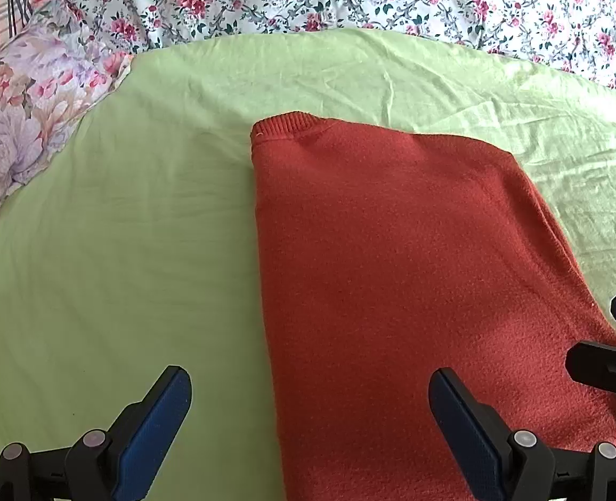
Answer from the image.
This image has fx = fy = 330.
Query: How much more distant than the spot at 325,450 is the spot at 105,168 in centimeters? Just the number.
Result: 18.4
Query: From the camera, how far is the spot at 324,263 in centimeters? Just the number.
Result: 20.6
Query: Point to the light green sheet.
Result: 103,262
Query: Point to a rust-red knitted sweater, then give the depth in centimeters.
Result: 400,305, 18.8 cm
